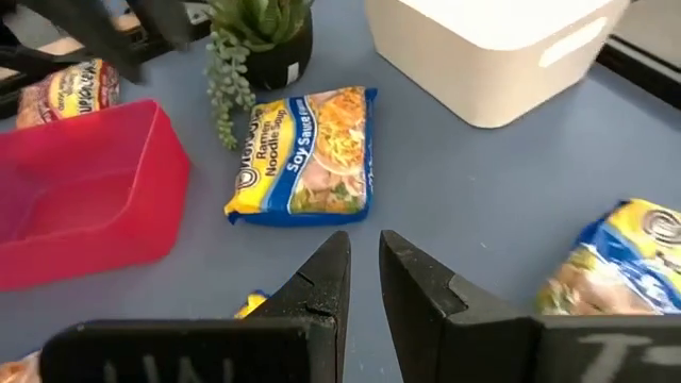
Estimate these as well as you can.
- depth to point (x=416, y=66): 31.3 centimeters
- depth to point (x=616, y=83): 28.9 centimeters
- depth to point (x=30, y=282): 27.6 centimeters
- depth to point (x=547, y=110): 28.7 centimeters
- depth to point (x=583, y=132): 26.9 centimeters
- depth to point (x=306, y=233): 26.3 centimeters
